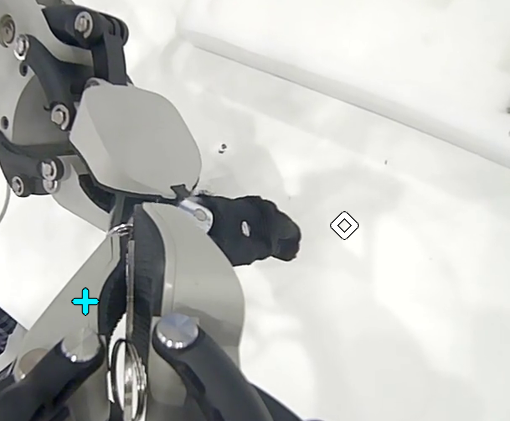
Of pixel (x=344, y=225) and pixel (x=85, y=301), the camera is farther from pixel (x=344, y=225).
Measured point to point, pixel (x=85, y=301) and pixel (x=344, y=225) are 297 mm apart.
